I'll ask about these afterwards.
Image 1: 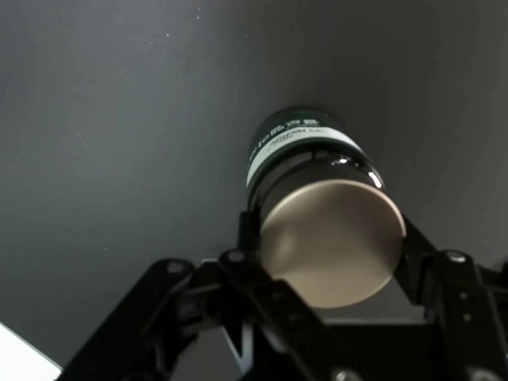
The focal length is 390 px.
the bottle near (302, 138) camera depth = 7 inches.
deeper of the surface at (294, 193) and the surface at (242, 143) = The surface at (242, 143).
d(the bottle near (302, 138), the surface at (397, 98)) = 4 inches.
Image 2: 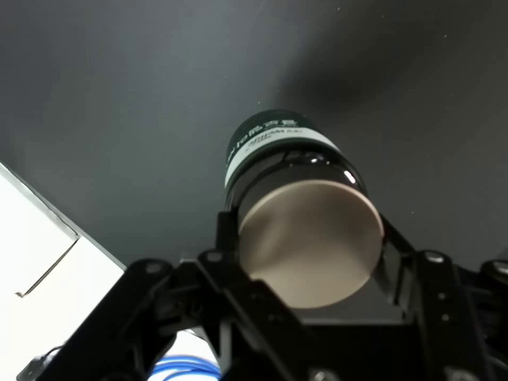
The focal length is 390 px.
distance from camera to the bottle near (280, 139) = 7 inches.
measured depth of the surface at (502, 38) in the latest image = 12 inches.
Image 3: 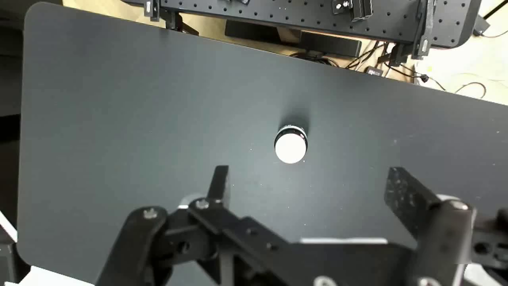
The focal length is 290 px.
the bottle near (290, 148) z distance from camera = 21 inches.
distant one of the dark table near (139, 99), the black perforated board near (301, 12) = The dark table.
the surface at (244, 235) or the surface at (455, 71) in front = The surface at (244, 235).
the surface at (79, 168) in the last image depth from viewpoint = 29 inches.
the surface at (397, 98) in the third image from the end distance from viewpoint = 9 inches.
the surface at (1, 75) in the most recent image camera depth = 49 inches.
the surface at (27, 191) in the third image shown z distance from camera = 30 inches.
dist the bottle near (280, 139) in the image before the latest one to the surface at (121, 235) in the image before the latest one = 13 inches.
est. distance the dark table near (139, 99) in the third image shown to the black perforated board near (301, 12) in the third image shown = 16 inches.
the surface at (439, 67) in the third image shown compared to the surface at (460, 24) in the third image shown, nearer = The surface at (460, 24) in the third image shown.
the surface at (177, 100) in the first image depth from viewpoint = 9 inches.
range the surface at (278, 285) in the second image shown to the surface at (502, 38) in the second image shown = 11 inches.
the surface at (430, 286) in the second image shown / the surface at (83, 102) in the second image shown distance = 14 inches.
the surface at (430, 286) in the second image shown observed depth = 4 inches.
